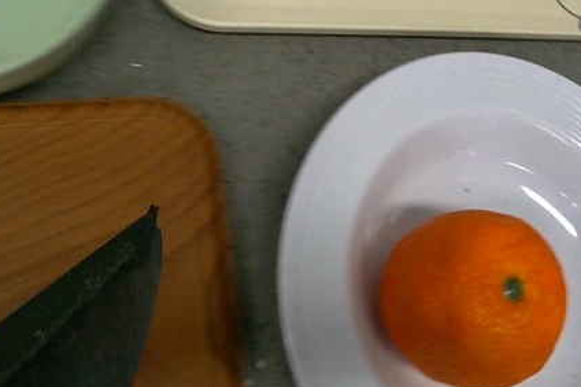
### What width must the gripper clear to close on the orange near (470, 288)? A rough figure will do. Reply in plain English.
Probably around 7 centimeters.

